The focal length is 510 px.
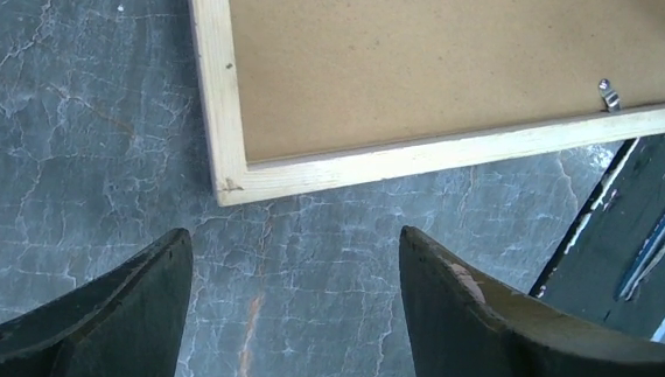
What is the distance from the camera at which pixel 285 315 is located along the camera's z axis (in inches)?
11.12

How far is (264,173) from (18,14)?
12.4cm

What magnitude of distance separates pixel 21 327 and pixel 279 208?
0.19 meters

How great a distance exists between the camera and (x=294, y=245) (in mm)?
272

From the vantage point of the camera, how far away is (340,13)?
0.769 ft

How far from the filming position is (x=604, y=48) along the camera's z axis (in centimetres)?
28.9

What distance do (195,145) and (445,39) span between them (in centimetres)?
13.6

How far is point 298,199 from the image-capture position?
26.5 centimetres

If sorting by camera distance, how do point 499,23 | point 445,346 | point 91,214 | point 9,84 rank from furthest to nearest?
point 499,23, point 91,214, point 9,84, point 445,346

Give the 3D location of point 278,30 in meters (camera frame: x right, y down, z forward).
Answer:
(-0.025, -0.072, 0.227)

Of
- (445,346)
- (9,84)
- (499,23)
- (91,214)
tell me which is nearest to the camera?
(445,346)

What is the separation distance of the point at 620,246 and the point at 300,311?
223 mm

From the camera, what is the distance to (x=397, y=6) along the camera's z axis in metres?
0.24

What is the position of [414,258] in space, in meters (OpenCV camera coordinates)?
(0.020, 0.017, 0.128)

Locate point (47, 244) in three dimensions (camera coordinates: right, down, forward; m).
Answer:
(-0.134, 0.026, 0.229)

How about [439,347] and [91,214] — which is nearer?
[439,347]

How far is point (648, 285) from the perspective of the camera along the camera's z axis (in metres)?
0.37

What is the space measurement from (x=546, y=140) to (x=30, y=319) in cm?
26.6

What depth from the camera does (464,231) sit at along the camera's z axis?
30.6 centimetres

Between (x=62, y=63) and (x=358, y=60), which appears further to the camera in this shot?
(x=358, y=60)

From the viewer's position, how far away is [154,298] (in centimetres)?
10.7

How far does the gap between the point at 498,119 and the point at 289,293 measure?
0.15 m
